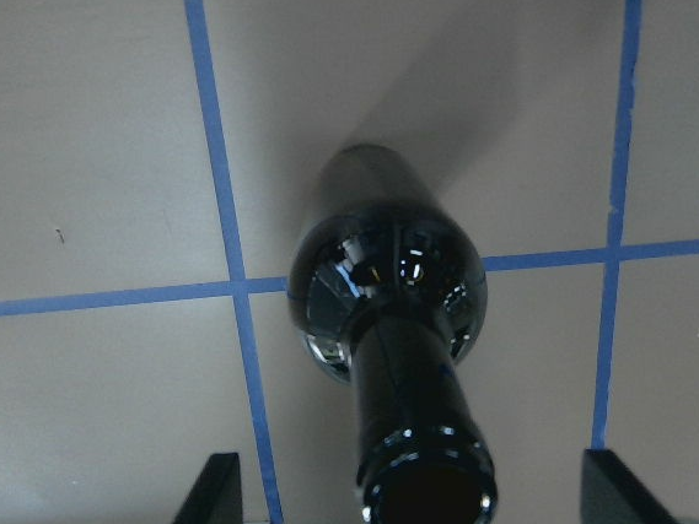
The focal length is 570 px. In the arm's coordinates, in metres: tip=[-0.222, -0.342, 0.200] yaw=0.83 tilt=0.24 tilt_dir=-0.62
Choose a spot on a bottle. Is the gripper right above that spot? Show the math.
Bottle: pixel (388, 276)
Where the gripper would land: (372, 241)
Error right in the picture ≈ -0.003 m
Error up in the picture ≈ 0.042 m (measured parallel to the ground, though from here the point appears below the landing spot)
Picture right, in the arm's axes = (cos(yaw), sin(yaw)) = (cos(0.83), sin(0.83)) = (0.675, 0.738)
Picture up, in the arm's axes = (-sin(yaw), cos(yaw)) = (-0.738, 0.675)
Move = error right × picture right + error up × picture up = -0.003 × (0.675, 0.738) + 0.042 × (-0.738, 0.675) = (-0.033, 0.026) m
Target = tip + move = (-0.222, -0.342) + (-0.033, 0.026) = (-0.255, -0.316) m
Length of the move = √((-0.033)² + 0.026²) = 0.042 m
Lined up (within 0.02 m)? 0.042 ≥ 0.02, so no
